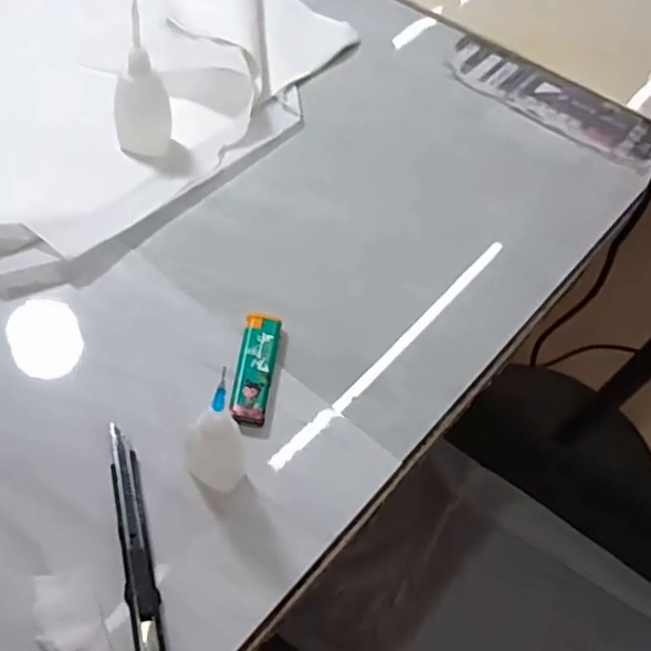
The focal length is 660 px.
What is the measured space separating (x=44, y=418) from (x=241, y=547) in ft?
0.458

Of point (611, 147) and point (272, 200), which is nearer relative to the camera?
point (272, 200)

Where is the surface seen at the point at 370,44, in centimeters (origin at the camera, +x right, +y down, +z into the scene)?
(3.6, -25.1, 62.8)

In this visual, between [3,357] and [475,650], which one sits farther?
[475,650]

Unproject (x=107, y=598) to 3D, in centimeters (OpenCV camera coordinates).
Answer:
(-11.0, 13.9, 31.2)

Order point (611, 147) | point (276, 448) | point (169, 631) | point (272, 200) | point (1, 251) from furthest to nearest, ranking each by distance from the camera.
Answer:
point (611, 147)
point (272, 200)
point (1, 251)
point (276, 448)
point (169, 631)

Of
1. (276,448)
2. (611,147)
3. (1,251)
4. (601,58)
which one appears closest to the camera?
(276,448)

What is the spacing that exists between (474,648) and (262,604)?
33.4 centimetres

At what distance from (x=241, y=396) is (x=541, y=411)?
780 millimetres

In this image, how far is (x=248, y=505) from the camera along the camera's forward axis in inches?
14.18

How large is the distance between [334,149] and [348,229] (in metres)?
0.073

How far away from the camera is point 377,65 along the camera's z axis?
611 mm

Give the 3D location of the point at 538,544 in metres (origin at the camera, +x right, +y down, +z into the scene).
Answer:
(0.198, 0.210, 0.654)

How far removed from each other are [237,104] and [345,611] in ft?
1.459

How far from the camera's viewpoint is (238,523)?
354 mm

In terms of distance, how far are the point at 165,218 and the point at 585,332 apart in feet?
2.228

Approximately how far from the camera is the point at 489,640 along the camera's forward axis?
1.950 ft

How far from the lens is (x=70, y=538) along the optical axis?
1.076ft

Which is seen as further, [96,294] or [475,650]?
[475,650]

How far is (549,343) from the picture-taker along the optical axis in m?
0.987

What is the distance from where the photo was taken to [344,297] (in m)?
0.469

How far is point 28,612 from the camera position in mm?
303

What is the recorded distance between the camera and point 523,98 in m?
0.610
